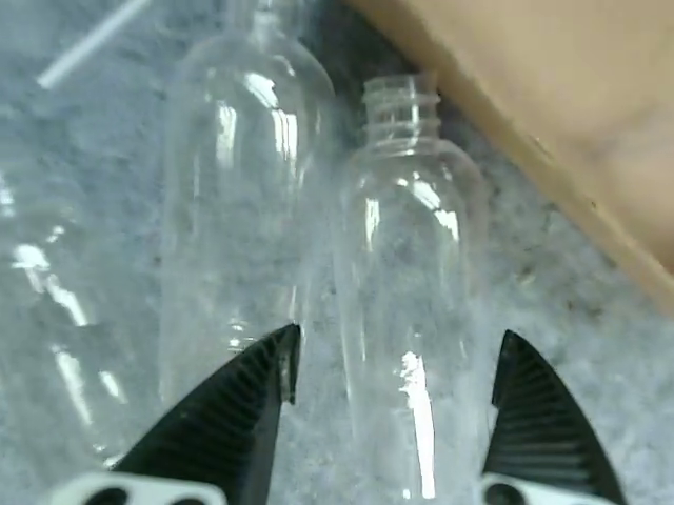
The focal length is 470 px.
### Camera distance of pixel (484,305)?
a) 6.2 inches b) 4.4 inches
a

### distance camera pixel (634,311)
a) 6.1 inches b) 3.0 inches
a

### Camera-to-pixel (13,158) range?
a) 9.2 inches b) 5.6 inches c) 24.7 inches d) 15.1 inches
b

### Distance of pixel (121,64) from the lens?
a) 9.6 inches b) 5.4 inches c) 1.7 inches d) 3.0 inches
b

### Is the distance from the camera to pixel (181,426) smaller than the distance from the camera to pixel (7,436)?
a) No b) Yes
b

